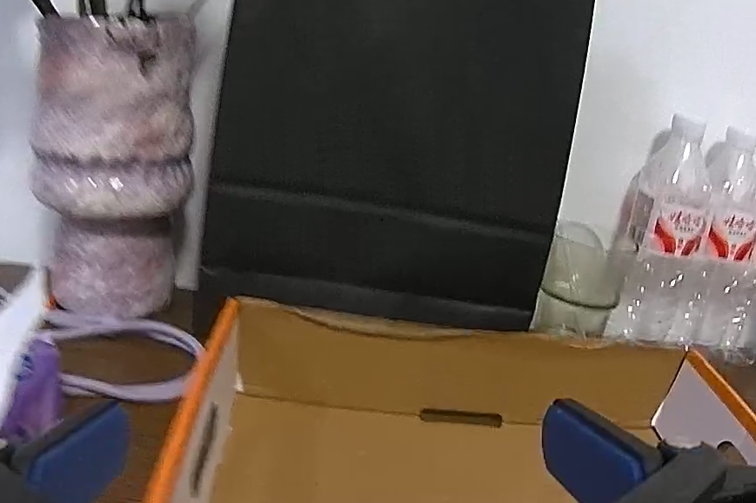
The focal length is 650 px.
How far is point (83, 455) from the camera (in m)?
0.114
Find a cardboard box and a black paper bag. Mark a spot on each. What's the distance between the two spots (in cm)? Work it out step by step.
Cardboard box: pixel (334, 448), depth ≈ 39.5 cm
Black paper bag: pixel (397, 110), depth ≈ 44.8 cm
Difference in the image plane ≈ 22.7 cm
Depth difference = 44.8 - 39.5 = 5.3 cm
Total distance = sqrt(difference in the image plane^2 + depth difference^2) = sqrt(22.7^2 + 5.3^2) = 23.3 cm
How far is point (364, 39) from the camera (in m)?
0.437
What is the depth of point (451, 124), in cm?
44.7
